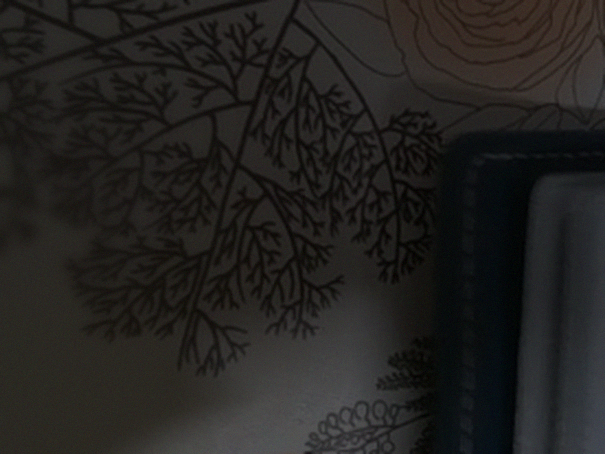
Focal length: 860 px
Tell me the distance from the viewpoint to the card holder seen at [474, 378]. 0.114 m.
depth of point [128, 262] 0.105 m.
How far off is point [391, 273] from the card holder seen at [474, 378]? 0.018 m.
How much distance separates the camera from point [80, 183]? 0.102 m.
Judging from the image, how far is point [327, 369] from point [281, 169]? 0.028 m.
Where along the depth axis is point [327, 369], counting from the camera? 0.116 m.
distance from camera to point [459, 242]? 0.112 m.
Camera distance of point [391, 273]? 0.116 m.
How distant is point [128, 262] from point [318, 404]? 0.032 m.
